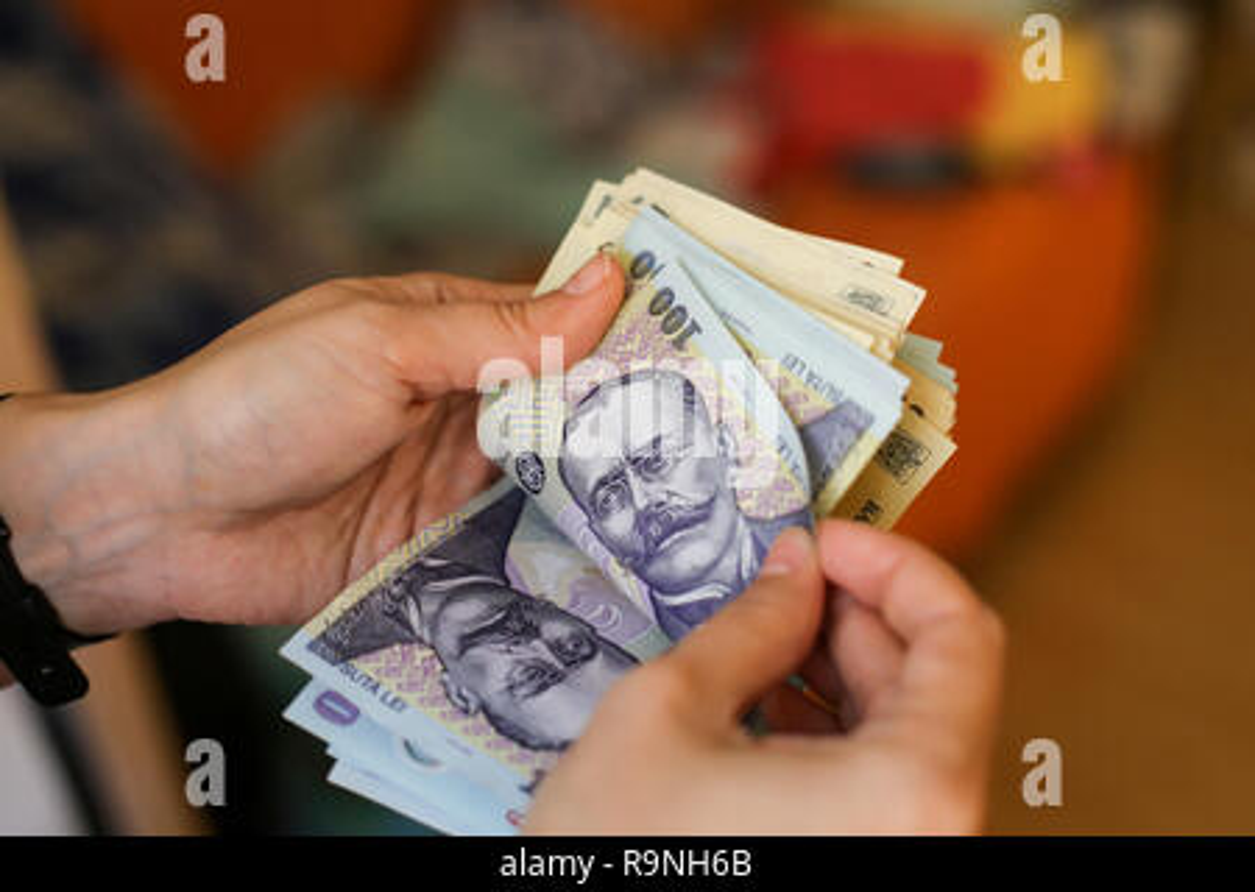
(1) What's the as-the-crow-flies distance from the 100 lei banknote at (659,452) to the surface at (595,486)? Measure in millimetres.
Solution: 19 millimetres
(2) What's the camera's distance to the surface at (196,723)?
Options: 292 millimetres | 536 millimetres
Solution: 536 millimetres
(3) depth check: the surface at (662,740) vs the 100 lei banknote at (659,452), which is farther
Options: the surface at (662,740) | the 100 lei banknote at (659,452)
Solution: the 100 lei banknote at (659,452)
